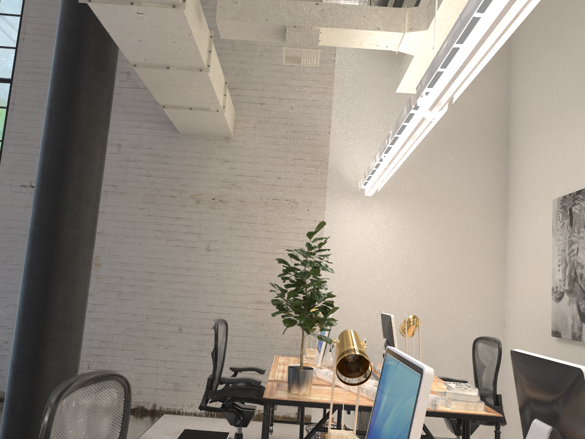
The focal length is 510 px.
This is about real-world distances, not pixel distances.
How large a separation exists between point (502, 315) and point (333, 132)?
8.81ft

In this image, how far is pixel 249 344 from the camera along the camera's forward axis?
536 cm

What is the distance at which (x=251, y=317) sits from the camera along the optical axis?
5390 millimetres

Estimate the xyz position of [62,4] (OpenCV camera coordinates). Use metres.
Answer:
(-1.99, -1.93, 4.39)

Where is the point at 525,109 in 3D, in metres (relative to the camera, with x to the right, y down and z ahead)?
(2.41, -1.22, 5.24)

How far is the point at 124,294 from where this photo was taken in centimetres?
542

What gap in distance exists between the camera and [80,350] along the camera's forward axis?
4252mm

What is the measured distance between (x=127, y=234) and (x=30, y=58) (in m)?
2.34

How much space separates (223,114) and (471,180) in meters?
2.79

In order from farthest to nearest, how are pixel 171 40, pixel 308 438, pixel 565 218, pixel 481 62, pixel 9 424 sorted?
pixel 565 218, pixel 9 424, pixel 171 40, pixel 308 438, pixel 481 62

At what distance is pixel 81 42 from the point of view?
4.28 m

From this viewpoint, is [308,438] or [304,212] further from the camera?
[304,212]

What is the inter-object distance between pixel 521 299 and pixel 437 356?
1.03 meters

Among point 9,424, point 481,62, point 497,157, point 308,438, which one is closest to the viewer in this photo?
point 481,62

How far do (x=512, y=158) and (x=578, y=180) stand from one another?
1398 mm

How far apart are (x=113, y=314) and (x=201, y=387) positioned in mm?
1218

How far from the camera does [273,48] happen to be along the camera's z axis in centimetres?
577

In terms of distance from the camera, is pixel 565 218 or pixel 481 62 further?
pixel 565 218

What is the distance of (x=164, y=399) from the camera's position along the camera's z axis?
208 inches

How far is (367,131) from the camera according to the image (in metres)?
5.65

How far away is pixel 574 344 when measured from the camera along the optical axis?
4031 millimetres

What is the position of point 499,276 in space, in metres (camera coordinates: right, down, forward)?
(2.22, 0.53, 5.44)

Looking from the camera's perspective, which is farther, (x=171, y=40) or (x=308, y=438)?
(x=171, y=40)
